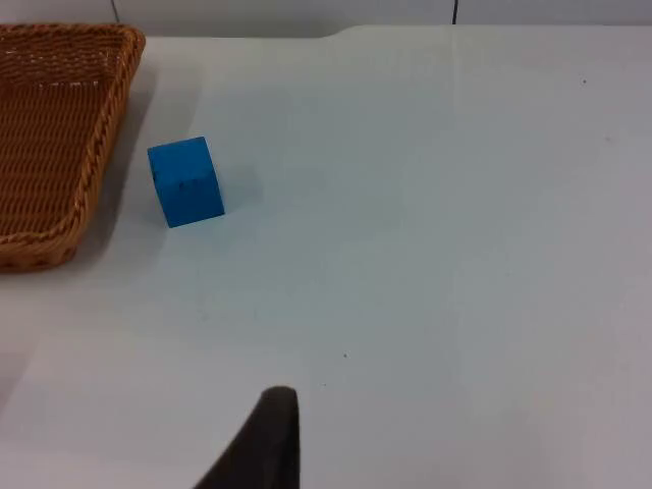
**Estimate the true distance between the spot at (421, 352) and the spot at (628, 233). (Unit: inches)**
8.2 inches

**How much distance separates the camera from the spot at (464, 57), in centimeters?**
67.6 centimeters

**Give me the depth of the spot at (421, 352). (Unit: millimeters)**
443 millimeters

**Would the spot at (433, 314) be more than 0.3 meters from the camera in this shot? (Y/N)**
Y

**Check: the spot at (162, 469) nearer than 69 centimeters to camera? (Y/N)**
Y

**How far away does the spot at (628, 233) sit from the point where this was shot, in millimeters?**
508 millimeters

